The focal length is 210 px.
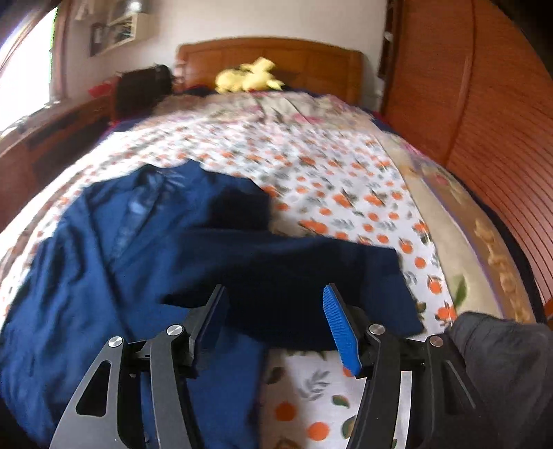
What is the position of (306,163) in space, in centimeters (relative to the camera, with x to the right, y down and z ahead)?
(7.4, -17.8, 50.6)

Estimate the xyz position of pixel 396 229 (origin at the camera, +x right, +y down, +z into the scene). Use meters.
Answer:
(0.210, -0.010, 0.330)

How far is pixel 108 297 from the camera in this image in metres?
0.20

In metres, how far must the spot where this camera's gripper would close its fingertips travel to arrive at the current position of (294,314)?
0.09

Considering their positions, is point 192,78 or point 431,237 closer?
point 431,237

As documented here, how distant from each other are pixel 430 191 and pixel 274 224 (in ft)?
1.22

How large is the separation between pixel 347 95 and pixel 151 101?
1459mm

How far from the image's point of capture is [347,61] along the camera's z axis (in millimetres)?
1174

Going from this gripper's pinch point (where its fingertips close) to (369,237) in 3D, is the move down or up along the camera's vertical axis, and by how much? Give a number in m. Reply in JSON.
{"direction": "up", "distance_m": 0.033}

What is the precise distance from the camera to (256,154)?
0.54m

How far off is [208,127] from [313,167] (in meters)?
0.51

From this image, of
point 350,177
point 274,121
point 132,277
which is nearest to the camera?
point 132,277

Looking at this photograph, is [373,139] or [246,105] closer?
[373,139]

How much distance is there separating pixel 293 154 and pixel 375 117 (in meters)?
0.96

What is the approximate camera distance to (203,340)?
70 millimetres

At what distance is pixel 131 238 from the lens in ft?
0.93

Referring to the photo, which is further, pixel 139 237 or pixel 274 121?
pixel 274 121

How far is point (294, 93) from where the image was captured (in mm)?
1150

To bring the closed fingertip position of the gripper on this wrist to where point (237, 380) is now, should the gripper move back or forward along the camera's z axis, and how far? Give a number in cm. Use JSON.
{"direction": "forward", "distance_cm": 2.4}

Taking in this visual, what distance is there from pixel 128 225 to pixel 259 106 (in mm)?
1058

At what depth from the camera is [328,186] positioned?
1.417 ft

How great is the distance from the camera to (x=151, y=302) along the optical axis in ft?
0.68

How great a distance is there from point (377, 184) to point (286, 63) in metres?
1.41

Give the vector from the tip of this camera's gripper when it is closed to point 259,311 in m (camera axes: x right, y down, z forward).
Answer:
(-0.018, 0.037, 0.066)

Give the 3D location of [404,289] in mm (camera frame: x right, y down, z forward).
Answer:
(172, 74, 243)

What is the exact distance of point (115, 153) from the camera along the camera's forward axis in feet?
1.67

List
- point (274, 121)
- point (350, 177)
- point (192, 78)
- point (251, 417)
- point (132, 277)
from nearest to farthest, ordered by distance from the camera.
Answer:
point (251, 417)
point (132, 277)
point (350, 177)
point (274, 121)
point (192, 78)
